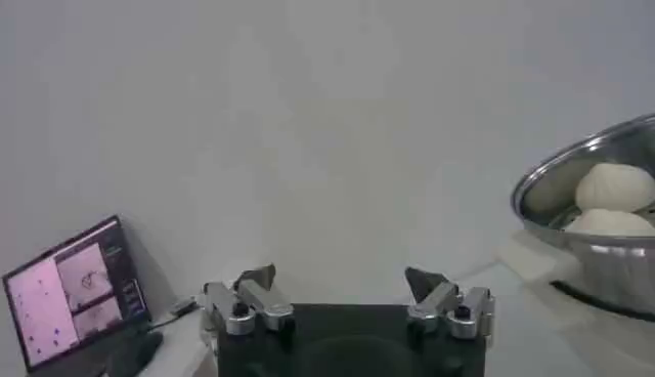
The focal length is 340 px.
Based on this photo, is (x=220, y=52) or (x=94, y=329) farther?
(x=94, y=329)

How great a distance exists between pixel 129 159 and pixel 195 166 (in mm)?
165

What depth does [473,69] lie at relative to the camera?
60.2 centimetres

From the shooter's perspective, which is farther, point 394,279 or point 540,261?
point 394,279

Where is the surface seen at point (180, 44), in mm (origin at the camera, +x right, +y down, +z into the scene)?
(-296, -295, 687)

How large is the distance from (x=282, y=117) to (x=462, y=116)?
34.4 cm

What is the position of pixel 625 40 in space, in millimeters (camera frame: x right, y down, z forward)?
(490, -242, 548)

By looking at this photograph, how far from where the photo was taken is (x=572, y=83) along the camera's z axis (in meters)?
0.58

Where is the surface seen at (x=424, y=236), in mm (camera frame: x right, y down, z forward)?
(202, 96, 686)

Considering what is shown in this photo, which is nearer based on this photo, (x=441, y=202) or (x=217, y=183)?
(x=441, y=202)

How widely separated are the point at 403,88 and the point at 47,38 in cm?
77.8

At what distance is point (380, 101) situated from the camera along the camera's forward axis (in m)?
0.64

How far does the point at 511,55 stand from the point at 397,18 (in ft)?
0.69

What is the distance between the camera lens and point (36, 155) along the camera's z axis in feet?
2.64

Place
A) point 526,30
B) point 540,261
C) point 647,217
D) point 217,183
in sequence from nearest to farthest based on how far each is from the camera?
point 540,261, point 647,217, point 526,30, point 217,183

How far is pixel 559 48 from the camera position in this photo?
0.57 m

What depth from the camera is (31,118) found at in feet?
2.59

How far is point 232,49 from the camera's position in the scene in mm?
669

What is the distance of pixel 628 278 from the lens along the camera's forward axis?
0.841 ft

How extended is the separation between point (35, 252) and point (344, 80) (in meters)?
0.89

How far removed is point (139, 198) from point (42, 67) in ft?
1.19

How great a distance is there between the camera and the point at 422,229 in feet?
2.25

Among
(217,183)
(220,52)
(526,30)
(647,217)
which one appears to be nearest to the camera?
(647,217)
